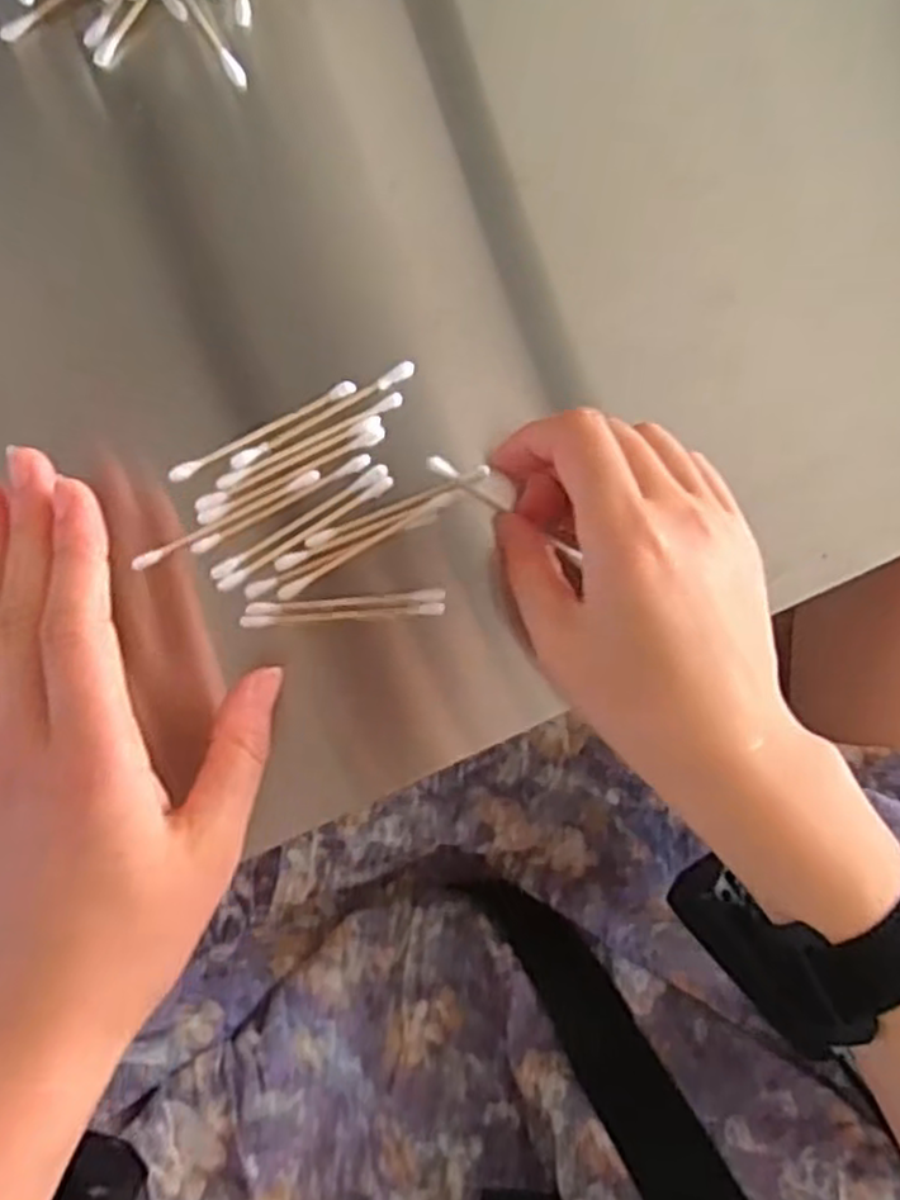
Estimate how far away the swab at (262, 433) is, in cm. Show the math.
Endpoints: (168, 481), (357, 386)
True size ≈ 7.5 cm
Apparent size = √((357 - 168)² + (481 - 386)²) = 212 px
Focal length ≈ 930 px
Depth = focal length × true size / apparent size = 930 × 7.5 / 212 = 32.9 cm
